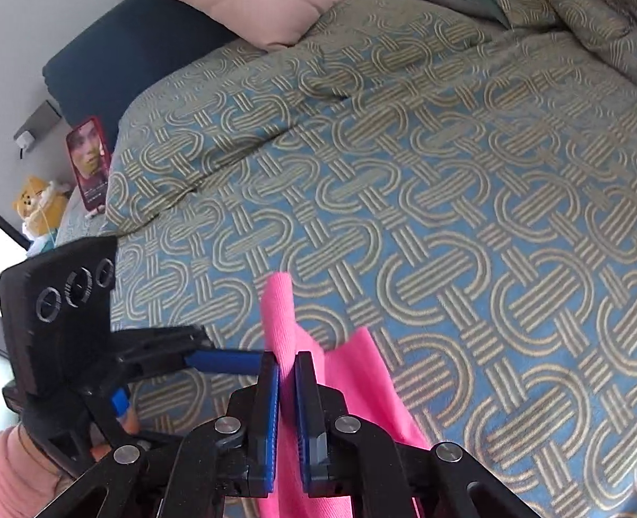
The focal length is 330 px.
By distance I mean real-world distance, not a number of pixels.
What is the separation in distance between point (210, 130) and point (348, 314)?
306 mm

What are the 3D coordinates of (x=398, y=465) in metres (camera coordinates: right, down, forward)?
(0.020, 0.047, 0.063)

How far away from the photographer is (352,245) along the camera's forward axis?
0.27 m

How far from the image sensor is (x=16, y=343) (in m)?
0.10

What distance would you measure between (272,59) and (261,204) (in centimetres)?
23.9

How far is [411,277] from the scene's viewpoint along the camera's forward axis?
0.24 meters

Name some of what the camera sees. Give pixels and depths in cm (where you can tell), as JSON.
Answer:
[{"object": "phone", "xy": [89, 164], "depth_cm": 45.7}, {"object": "plush toy", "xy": [38, 212]}, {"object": "dark headboard", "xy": [115, 48], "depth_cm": 50.8}]

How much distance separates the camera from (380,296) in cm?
24.0

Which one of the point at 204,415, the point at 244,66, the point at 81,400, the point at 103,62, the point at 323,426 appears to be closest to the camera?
the point at 323,426

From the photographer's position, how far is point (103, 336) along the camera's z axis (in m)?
0.15

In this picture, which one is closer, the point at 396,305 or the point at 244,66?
the point at 396,305

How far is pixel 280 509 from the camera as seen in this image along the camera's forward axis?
130 millimetres

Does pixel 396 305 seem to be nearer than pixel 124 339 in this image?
No

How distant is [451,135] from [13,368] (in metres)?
0.40

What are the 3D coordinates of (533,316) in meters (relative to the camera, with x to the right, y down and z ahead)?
(0.150, 0.037, 0.187)

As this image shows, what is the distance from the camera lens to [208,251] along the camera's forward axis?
33.1 centimetres

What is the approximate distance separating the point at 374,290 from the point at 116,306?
0.30 m

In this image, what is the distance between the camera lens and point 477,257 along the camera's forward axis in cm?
22.9
